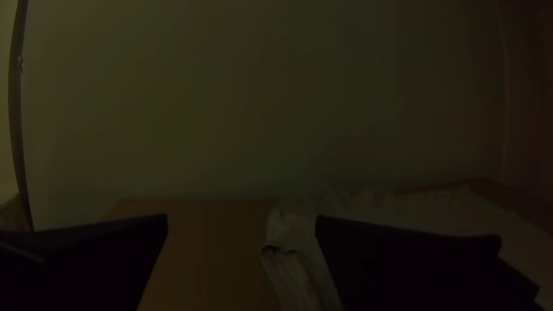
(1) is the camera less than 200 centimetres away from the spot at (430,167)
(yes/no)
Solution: Yes
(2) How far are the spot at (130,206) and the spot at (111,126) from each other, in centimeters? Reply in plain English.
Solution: Looks like 20.2 centimetres.
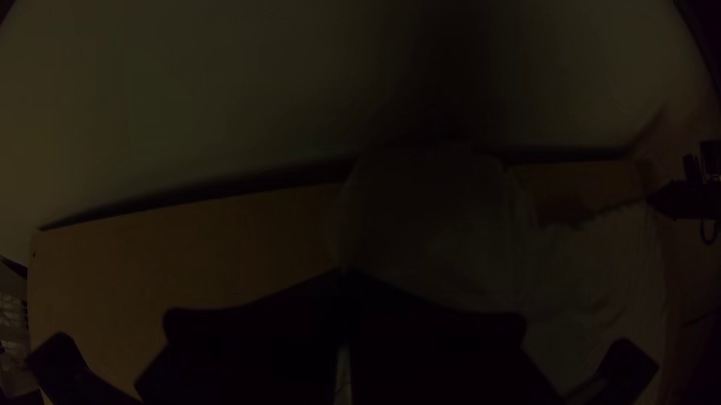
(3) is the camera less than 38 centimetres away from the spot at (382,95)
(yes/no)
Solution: Yes
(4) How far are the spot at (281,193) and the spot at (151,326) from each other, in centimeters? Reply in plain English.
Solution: Looks like 15.2 centimetres.
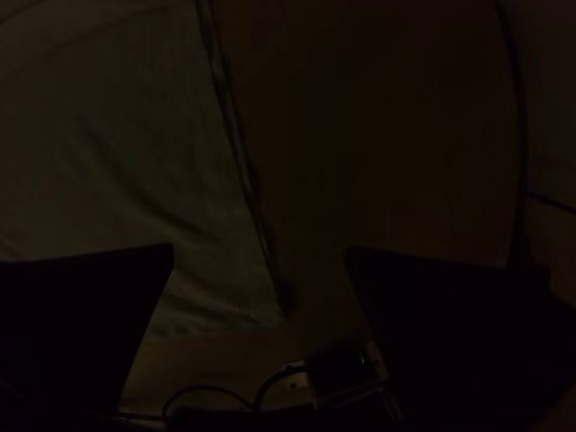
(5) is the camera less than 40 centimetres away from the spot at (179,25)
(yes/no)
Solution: Yes
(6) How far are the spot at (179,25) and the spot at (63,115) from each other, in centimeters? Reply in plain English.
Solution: Looks like 11.5 centimetres.
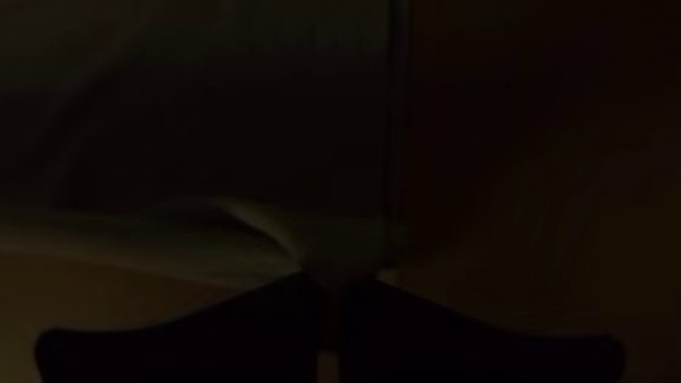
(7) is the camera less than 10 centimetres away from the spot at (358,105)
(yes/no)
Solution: No
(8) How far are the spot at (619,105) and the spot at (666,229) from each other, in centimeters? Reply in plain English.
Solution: Looks like 7.9 centimetres.
